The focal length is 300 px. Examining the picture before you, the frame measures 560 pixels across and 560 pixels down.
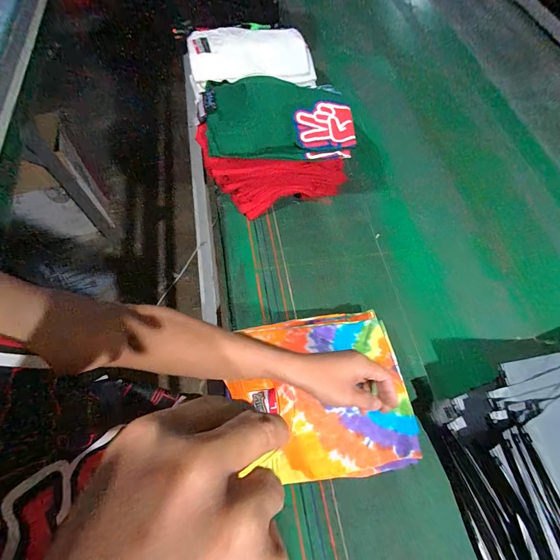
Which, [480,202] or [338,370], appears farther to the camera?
[480,202]

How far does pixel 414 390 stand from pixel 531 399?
6.52 inches

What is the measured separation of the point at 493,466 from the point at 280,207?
0.605 m

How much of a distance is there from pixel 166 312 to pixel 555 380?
0.612 metres

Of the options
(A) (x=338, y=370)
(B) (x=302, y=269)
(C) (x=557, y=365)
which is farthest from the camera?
(B) (x=302, y=269)

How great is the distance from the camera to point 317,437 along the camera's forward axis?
1.448 feet

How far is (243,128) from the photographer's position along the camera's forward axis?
58.9 cm

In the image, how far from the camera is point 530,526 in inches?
16.71

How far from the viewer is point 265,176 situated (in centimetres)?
65.6

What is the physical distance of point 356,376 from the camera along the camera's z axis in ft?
1.191

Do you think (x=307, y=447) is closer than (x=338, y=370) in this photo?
No

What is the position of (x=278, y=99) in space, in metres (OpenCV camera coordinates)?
(-0.004, -0.357, 0.603)

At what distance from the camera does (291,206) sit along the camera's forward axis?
716 millimetres

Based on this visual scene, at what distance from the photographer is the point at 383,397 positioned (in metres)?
0.384

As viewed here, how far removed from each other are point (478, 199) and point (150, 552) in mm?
911

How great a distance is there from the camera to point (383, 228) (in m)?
0.774

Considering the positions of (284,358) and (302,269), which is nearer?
(284,358)

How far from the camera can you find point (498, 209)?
760mm

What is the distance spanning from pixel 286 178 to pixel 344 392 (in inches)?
19.01

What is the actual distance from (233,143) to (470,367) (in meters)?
0.598

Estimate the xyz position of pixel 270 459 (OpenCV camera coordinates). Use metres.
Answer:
(-0.013, 0.256, 0.435)

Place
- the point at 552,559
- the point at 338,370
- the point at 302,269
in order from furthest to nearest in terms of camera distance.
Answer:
the point at 302,269 > the point at 552,559 > the point at 338,370

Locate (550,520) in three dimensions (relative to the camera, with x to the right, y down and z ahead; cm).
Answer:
(36.0, 32.1, 40.7)
